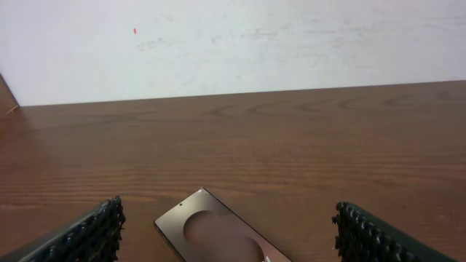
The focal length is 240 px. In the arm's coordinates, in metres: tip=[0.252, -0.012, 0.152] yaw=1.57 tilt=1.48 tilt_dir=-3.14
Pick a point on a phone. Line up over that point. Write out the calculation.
Phone: pixel (207, 233)
Spot straight below the gripper: below the picture
Gap right in the picture ≈ -0.036 m
Gap up in the picture ≈ 0.099 m
Picture right, in the arm's axes = (cos(yaw), sin(yaw)) = (cos(1.57), sin(1.57)) = (0.001, 1.000)
Picture up, in the arm's axes = (-sin(yaw), cos(yaw)) = (-1.000, 0.001)
Move = gap right × picture right + gap up × picture up = -0.036 × (0.001, 1.000) + 0.099 × (-1.000, 0.001) = (-0.099, -0.036) m
Goal = tip + move = (0.252, -0.012) + (-0.099, -0.036) = (0.153, -0.048) m
Length of the move = √((-0.099)² + (-0.036)²) = 0.105 m
Lined up to begin with (within 0.02 m)? 0.105 ≥ 0.02, so no
